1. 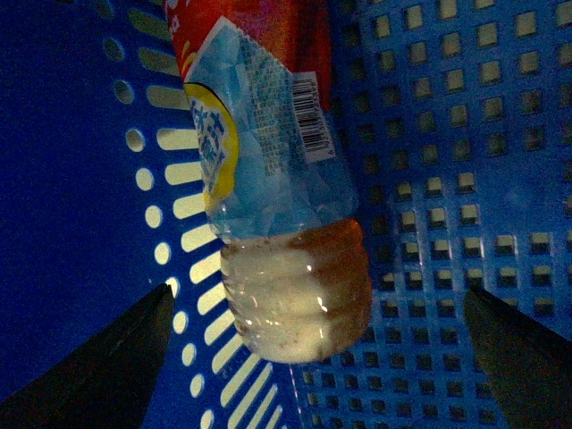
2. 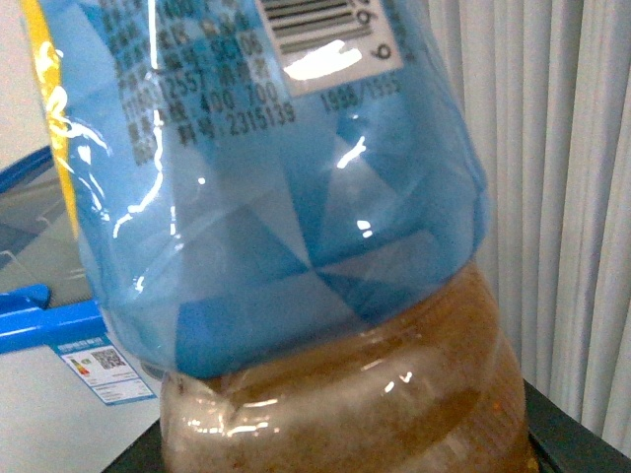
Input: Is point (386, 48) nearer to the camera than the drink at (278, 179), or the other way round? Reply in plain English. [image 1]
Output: The drink at (278, 179) is nearer.
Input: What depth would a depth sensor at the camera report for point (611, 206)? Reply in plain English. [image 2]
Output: Around 41.2 cm.
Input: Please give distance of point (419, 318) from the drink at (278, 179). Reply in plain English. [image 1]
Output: Close to 10.4 cm.
